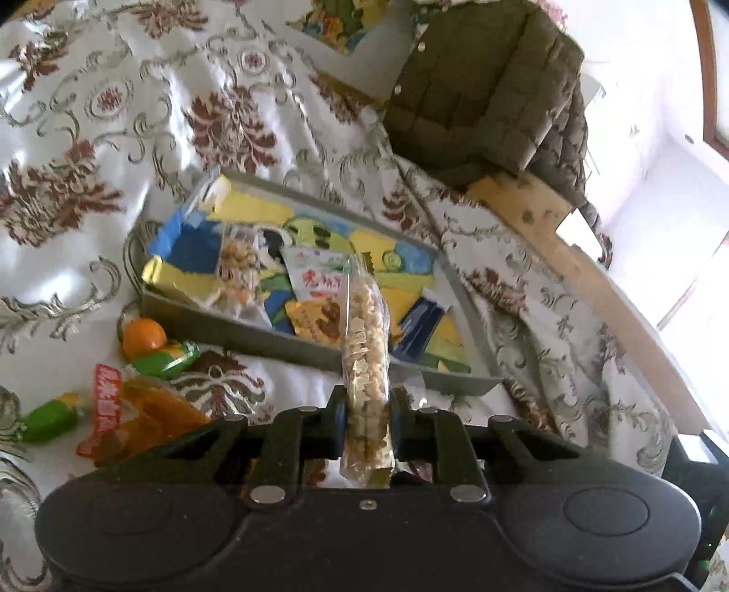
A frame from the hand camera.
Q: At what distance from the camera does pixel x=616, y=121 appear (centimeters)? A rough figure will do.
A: 146 centimeters
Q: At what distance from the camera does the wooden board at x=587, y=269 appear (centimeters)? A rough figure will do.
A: 54 centimeters
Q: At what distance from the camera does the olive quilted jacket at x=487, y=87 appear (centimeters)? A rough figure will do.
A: 64 centimeters
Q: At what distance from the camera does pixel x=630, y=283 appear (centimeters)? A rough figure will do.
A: 222 centimeters
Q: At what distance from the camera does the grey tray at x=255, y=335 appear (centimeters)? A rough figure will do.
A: 23 centimeters
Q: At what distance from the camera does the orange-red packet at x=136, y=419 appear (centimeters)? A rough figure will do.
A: 13 centimeters
